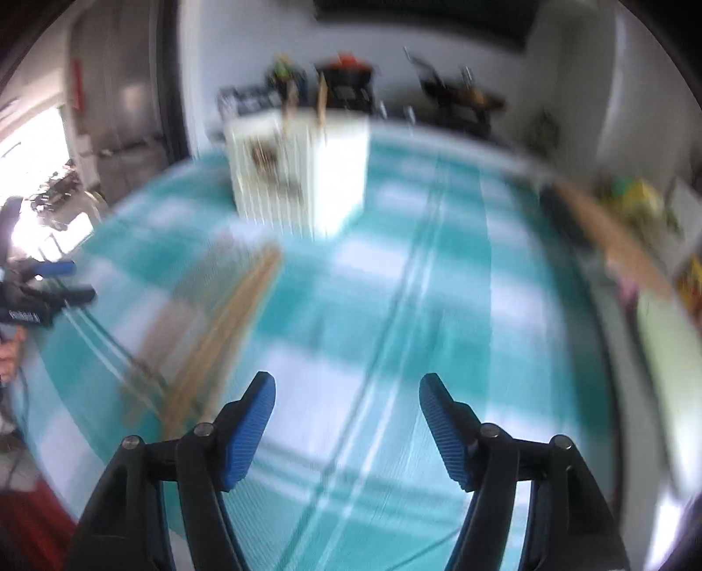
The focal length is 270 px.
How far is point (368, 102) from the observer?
31.60 inches

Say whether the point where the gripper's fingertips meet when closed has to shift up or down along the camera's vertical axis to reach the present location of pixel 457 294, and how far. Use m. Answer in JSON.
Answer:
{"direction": "up", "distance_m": 0.045}

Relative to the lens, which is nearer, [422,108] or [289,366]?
[289,366]

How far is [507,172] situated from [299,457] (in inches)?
29.37

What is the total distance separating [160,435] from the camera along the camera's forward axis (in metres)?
0.151

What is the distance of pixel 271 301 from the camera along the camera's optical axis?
0.248 m

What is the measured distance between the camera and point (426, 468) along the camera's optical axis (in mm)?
153

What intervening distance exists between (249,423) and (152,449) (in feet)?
0.120

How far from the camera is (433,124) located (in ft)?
2.250

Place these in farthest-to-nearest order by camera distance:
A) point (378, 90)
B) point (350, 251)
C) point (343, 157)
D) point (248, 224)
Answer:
1. point (378, 90)
2. point (248, 224)
3. point (350, 251)
4. point (343, 157)

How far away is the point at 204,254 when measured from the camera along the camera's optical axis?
0.957 feet

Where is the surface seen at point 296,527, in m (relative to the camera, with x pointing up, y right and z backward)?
(-0.140, -0.031, -0.123)

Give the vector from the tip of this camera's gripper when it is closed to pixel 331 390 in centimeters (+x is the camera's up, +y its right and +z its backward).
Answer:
(-2.8, -1.2, -6.4)

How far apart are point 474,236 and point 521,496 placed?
32.3cm

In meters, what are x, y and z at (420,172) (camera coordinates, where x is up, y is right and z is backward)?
(0.267, 0.152, -0.492)

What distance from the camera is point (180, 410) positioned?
0.167m

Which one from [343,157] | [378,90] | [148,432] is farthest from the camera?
[378,90]

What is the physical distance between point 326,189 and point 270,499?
283 millimetres

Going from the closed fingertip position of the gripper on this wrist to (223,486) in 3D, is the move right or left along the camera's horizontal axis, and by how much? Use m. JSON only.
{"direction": "left", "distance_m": 0.034}

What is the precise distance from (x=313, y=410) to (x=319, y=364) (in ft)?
0.125

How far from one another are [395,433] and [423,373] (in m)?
0.055

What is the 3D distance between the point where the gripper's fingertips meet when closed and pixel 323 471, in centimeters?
7.8

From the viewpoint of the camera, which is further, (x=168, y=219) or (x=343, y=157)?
(x=168, y=219)

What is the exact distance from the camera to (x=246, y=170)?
0.925 feet

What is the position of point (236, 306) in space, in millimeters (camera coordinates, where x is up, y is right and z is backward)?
(-3, -102, -238)

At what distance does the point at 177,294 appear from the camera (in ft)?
0.810

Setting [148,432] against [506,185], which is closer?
[148,432]
